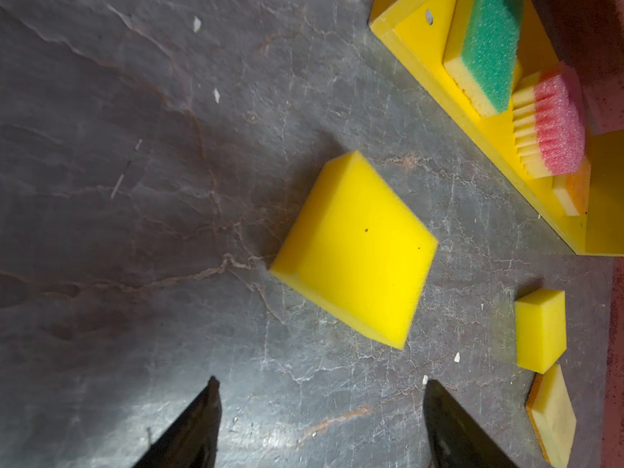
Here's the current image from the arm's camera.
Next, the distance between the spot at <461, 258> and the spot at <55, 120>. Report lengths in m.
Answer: 0.280 m
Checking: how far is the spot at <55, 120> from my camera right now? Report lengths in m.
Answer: 0.104 m
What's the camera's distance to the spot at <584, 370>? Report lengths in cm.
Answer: 47.2 cm
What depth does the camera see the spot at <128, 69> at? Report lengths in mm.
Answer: 116 mm
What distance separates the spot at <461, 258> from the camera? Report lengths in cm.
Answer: 25.3 cm
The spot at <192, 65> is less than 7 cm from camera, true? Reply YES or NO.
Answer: NO
